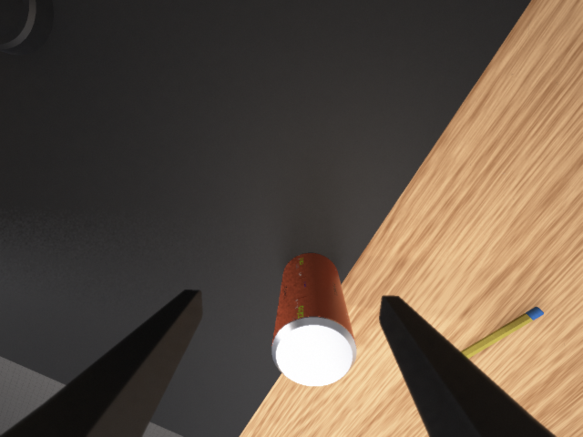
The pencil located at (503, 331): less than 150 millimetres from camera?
no
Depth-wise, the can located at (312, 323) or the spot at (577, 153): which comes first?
the can located at (312, 323)
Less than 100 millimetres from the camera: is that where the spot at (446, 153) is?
no
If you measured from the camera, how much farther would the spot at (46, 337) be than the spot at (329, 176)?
83 millimetres
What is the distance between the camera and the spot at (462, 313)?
324 millimetres
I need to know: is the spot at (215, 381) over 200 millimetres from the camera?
yes
